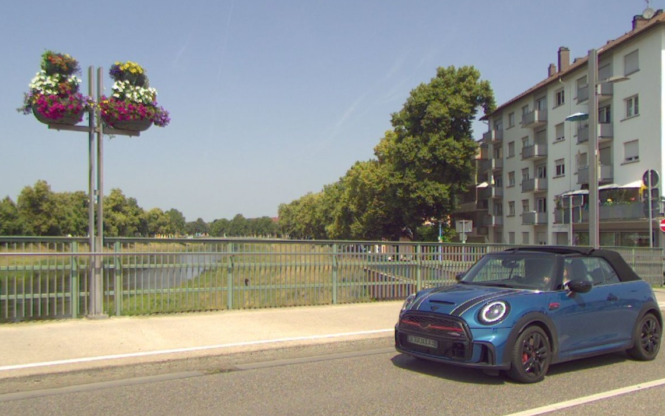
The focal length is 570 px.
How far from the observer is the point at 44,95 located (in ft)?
27.4

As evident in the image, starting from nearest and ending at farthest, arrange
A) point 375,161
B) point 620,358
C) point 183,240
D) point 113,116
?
1. point 620,358
2. point 113,116
3. point 183,240
4. point 375,161

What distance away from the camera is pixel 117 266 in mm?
9315

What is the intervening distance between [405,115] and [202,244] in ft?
159

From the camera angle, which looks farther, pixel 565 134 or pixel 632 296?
pixel 565 134

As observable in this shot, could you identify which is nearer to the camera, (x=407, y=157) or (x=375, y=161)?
(x=407, y=157)

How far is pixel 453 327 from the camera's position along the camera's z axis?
7.12m

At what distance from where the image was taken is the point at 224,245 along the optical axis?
10.5 m

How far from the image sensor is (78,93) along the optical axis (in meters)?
8.79

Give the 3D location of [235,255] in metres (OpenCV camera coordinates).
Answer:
(-1.85, 0.86, 10.71)

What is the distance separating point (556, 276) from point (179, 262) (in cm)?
613

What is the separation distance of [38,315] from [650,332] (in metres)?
8.89

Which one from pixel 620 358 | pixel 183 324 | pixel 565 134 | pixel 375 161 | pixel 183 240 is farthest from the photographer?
pixel 375 161

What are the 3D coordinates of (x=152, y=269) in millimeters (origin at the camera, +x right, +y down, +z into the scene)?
(-3149, 1033, 9768)

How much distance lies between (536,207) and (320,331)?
46.7 m

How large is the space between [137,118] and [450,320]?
5883 mm

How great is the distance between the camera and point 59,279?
345 inches

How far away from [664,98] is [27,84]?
38.4 m

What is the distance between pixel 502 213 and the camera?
60.3 metres

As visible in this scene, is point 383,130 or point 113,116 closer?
point 113,116

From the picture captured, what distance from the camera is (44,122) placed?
8.66 metres

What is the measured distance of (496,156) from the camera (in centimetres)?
6128

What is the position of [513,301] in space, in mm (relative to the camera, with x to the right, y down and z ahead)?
(2064, 1037, 6815)
